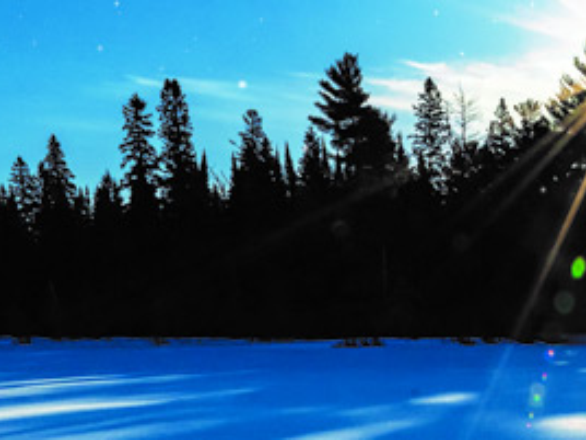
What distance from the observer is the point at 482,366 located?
16.7 metres

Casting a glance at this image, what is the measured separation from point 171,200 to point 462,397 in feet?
129

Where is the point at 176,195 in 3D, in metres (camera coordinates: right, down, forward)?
(-4.47, -0.99, 47.61)

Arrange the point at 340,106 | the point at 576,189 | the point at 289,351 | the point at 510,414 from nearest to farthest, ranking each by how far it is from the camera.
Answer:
1. the point at 510,414
2. the point at 289,351
3. the point at 576,189
4. the point at 340,106

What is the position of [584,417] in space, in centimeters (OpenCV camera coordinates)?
(206, 138, 767)

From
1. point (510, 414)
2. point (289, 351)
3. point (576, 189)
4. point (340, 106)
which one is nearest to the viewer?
point (510, 414)

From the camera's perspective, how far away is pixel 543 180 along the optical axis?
112 feet

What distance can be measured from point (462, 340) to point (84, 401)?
73.3 feet

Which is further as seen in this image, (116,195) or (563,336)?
(116,195)

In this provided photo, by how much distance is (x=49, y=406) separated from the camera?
970cm

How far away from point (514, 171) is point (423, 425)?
28945 mm

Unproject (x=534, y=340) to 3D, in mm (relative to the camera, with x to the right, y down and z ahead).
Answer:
(7090, 3489, 31947)

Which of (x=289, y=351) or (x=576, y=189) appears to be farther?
(x=576, y=189)

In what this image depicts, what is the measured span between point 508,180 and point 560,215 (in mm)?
3589

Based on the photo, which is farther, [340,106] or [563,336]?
[340,106]

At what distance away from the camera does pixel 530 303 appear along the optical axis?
110 ft

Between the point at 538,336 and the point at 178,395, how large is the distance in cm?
2387

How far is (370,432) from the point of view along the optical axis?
7007 mm

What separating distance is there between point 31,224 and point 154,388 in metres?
46.7

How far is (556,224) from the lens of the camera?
1281 inches

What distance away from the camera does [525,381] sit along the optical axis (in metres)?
12.3

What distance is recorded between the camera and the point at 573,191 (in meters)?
32.4

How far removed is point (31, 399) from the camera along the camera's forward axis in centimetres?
1065
